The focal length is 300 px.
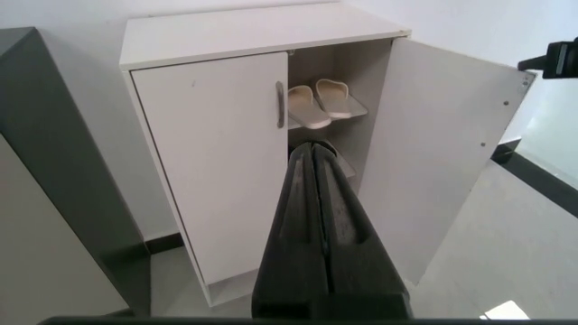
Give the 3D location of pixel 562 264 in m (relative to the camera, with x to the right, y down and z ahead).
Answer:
(1.000, 0.354, 1.064)

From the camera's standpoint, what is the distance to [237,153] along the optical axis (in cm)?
55.5

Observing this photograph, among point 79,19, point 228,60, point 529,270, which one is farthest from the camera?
point 529,270

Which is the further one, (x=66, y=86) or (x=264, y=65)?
(x=66, y=86)

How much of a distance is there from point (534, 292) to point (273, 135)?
1.07 m

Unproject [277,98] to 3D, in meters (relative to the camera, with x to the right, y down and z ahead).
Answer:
(-0.014, -0.117, 0.512)

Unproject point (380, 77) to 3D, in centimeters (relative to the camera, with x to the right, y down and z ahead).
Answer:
(20.1, -19.1, 62.9)

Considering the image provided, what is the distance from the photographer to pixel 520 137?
1.59m

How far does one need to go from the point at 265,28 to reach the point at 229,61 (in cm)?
13.6

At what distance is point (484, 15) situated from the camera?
0.93m

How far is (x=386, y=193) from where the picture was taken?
2.464 ft

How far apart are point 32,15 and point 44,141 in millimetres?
248

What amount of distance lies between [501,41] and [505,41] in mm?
15

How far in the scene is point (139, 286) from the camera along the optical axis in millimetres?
835

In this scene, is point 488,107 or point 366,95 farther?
point 366,95

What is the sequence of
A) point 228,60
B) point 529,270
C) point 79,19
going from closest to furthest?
point 228,60
point 79,19
point 529,270

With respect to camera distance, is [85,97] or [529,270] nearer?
[85,97]

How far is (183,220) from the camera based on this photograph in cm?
61.8

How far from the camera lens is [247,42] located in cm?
46.3

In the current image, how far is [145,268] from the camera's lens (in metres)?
0.93

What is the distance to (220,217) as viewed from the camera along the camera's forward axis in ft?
2.14

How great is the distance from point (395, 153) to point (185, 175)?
453 mm

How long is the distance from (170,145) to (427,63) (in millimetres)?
470
